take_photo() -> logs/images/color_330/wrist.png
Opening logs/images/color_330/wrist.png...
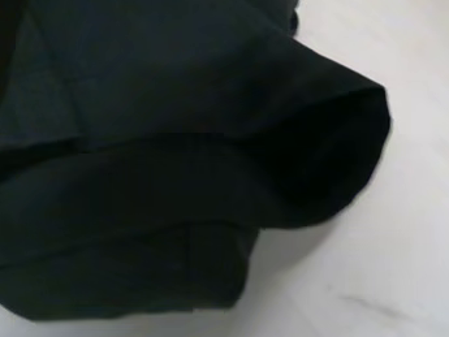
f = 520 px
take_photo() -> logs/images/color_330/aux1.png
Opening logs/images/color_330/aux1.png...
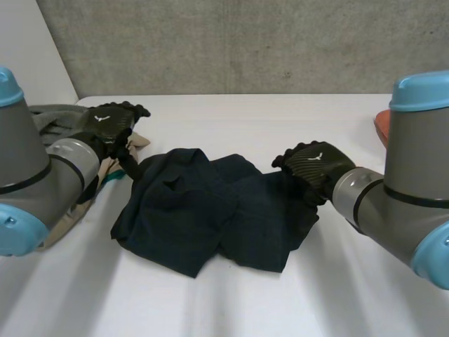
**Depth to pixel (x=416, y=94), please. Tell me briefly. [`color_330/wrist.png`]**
About 406mm from the camera.

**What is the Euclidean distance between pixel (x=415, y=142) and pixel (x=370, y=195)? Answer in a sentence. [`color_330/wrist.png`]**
I'd say 81mm.

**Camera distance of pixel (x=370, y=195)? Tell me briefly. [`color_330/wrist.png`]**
About 315mm from the camera.

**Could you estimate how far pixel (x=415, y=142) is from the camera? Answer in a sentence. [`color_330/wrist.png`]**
Pixel (x=415, y=142) sits about 367mm away.

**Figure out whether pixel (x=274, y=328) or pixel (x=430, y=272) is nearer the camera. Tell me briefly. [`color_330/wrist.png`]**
Should be pixel (x=274, y=328).

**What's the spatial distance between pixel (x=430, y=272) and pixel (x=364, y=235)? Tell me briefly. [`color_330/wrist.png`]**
43mm or so.

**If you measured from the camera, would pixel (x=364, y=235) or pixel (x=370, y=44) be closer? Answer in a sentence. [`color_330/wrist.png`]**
That's pixel (x=364, y=235).

